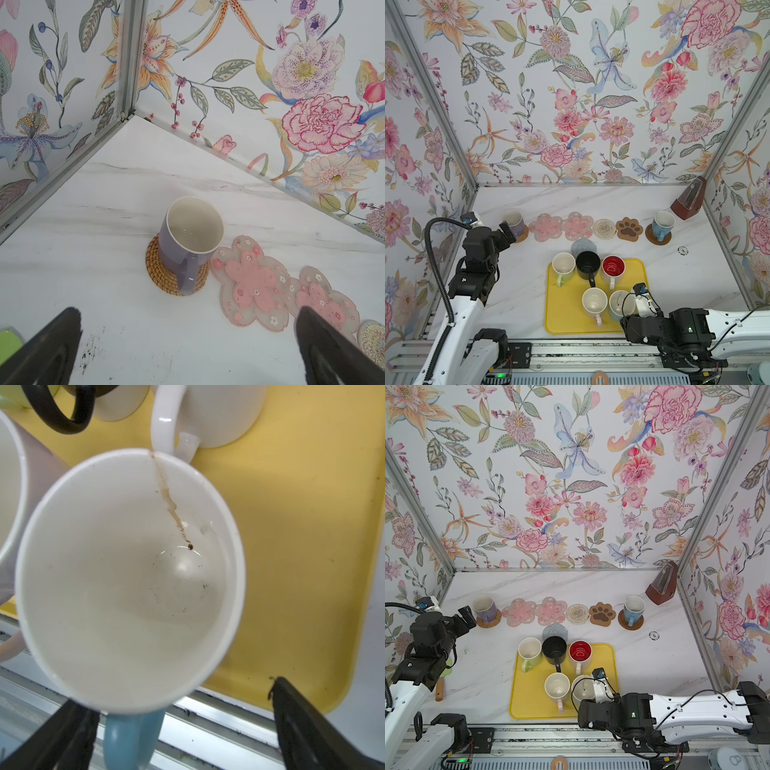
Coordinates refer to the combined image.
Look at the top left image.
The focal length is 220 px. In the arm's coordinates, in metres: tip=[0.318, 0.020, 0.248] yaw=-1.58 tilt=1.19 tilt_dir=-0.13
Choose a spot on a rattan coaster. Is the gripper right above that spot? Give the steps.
Rattan coaster: pixel (158, 275)
Going straight down, the gripper lands at: (128, 374)
Error right in the picture: about 0.026 m
Error up in the picture: about 0.112 m
Picture right, in the arm's axes = (cos(yaw), sin(yaw)) = (cos(-1.58), sin(-1.58)) = (-0.009, -1.000)
Picture up, in the arm's axes = (-sin(yaw), cos(yaw)) = (1.000, -0.009)
Move = error right * picture right + error up * picture up = 0.026 * (-0.009, -1.000) + 0.112 * (1.000, -0.009) = (0.112, -0.027) m
Target = tip + move = (0.318, 0.020) + (0.112, -0.027) = (0.430, -0.007) m
Distance to move = sqrt(0.112^2 + (-0.027)^2) = 0.115 m
Lined up (within 0.02 m)? 0.115 >= 0.02, so no
